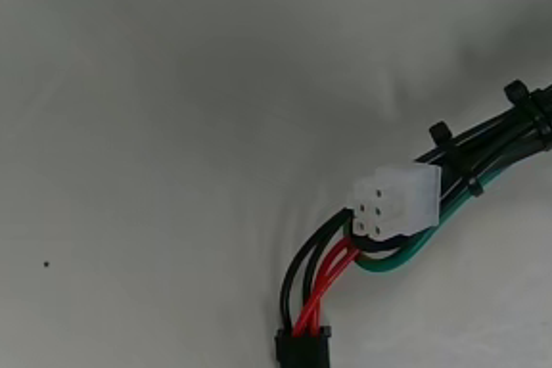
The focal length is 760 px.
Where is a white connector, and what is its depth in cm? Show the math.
Pixel: (391, 202)
Opposite edges: (392, 168), (400, 234)
Size in the image = √((400 − 392)² + (234 − 168)²) = 66 px
True size ≈ 1.5 cm
Distance from the camera = focal length × true size / size in the image = 760 × 1.5 / 66 = 17.3 cm
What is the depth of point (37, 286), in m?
0.206
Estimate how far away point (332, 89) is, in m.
0.204
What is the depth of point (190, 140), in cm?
20.6
